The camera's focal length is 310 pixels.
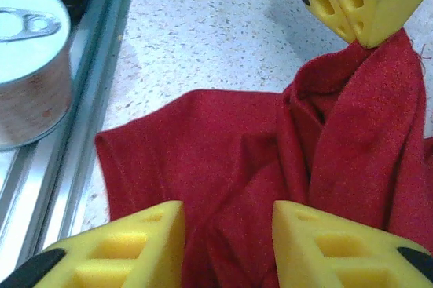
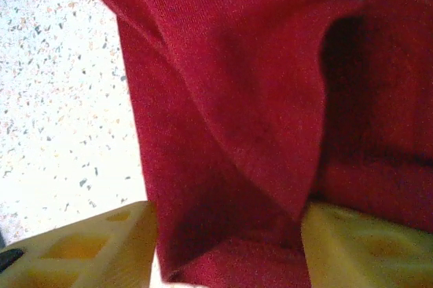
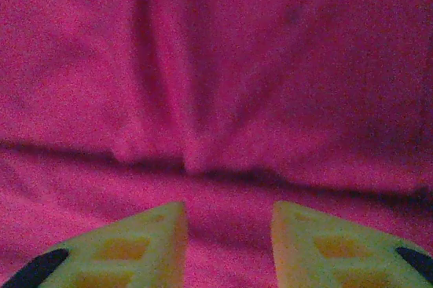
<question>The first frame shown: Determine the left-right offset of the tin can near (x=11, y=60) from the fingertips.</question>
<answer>9.6 centimetres to the left.</answer>
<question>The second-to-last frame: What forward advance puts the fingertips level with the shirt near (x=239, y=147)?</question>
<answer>1.0 centimetres.</answer>
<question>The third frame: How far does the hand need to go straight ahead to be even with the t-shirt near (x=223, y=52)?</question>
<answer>7.8 centimetres.</answer>
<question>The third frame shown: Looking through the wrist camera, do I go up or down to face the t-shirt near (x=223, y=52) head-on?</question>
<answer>Up.</answer>
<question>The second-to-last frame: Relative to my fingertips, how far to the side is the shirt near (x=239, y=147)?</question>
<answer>0.3 centimetres to the right.</answer>
